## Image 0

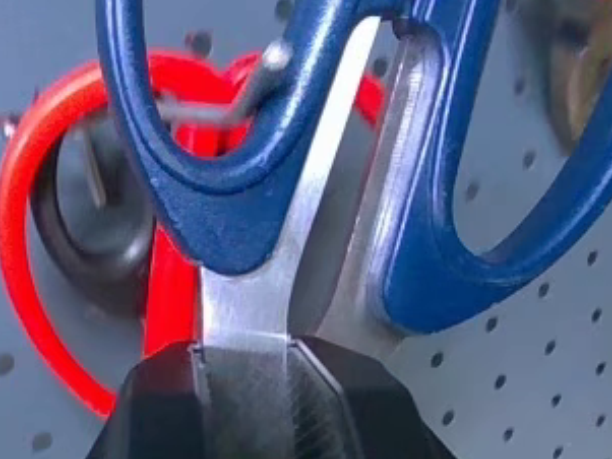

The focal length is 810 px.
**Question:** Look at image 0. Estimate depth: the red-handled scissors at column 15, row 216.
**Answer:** 14.8 cm

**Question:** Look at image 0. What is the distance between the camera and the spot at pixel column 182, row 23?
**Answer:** 17.9 cm

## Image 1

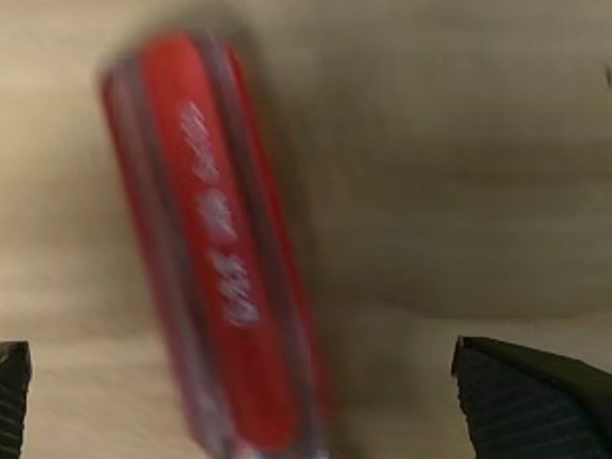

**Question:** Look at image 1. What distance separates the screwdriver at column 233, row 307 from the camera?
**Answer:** 11.8 cm

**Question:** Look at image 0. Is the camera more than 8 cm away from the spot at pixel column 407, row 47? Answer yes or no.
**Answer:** yes

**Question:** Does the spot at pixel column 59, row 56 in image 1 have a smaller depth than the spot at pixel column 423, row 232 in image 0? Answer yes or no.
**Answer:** no

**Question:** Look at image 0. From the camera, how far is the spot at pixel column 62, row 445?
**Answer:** 19.0 cm

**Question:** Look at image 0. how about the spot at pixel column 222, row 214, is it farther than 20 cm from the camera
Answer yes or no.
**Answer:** no

